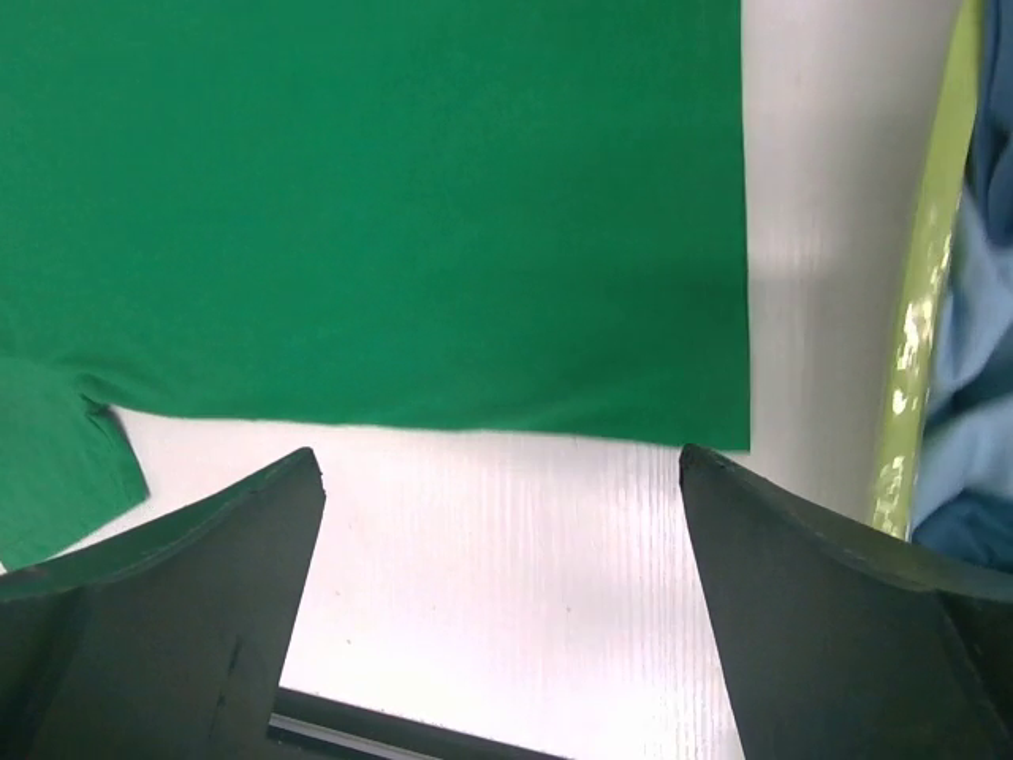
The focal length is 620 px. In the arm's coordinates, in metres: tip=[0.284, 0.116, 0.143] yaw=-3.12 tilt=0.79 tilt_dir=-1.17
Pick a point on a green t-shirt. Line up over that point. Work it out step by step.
Green t-shirt: pixel (451, 214)
Spot straight below the gripper: (609, 384)
Offset right in the picture ≈ -0.072 m
Offset up in the picture ≈ 0.074 m
Picture right, in the arm's axes = (cos(yaw), sin(yaw)) = (cos(-3.12), sin(-3.12)) = (-1.000, -0.022)
Picture up, in the arm's axes = (-sin(yaw), cos(yaw)) = (0.022, -1.000)
Move = offset right × picture right + offset up × picture up = -0.072 × (-1.000, -0.022) + 0.074 × (0.022, -1.000) = (0.074, -0.072) m
New position = tip + move = (0.284, 0.116) + (0.074, -0.072) = (0.358, 0.044) m
Distance to move = √(0.074² + (-0.072)²) = 0.103 m
Lined up already (within 0.02 m)? 0.103 ≥ 0.02, so no
